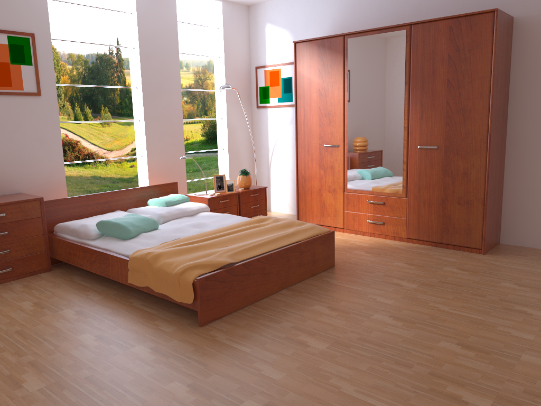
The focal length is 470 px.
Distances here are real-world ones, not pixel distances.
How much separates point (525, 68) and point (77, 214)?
409 centimetres

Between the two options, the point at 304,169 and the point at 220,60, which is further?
the point at 220,60

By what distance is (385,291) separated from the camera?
10.6 ft

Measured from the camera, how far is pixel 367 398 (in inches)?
78.9

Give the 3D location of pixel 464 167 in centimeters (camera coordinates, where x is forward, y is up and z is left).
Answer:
(400, 30, -165)

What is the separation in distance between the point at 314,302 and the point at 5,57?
10.4ft

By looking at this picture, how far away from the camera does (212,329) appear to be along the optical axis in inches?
106

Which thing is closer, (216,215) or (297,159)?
(216,215)

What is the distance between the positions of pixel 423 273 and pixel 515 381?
149 centimetres

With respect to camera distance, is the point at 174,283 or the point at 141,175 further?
the point at 141,175

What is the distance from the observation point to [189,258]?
3.00 metres

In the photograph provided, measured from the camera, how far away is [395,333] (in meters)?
2.60

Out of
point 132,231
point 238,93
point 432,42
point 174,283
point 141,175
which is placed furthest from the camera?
point 238,93

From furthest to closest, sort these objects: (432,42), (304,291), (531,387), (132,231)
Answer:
(432,42) → (132,231) → (304,291) → (531,387)

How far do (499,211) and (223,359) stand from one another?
3.05 m

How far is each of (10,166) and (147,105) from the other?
1498 millimetres

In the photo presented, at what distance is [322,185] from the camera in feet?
16.4

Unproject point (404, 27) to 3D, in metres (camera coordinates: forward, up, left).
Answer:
(4.15, 1.56, -1.19)

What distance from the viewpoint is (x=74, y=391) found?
2.11 meters

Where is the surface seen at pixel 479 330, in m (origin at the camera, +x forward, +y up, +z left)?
(2.60, -0.71, -1.16)

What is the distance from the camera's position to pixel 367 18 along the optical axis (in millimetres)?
4864

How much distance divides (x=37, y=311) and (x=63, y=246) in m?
0.81

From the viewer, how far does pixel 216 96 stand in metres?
5.83
